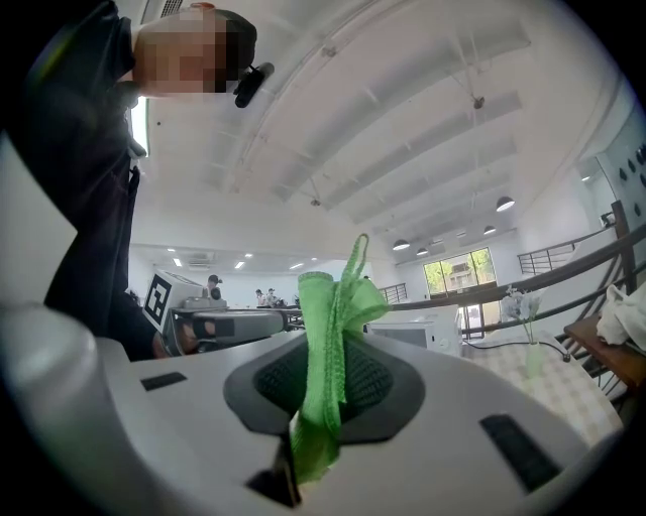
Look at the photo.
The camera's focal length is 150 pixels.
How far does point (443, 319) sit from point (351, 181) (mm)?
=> 3751 millimetres
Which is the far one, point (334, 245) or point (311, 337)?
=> point (334, 245)
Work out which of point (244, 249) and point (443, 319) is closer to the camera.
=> point (443, 319)
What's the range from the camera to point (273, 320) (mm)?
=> 154 millimetres
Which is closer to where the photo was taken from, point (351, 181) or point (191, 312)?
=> point (191, 312)
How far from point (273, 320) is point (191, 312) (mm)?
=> 99 millimetres
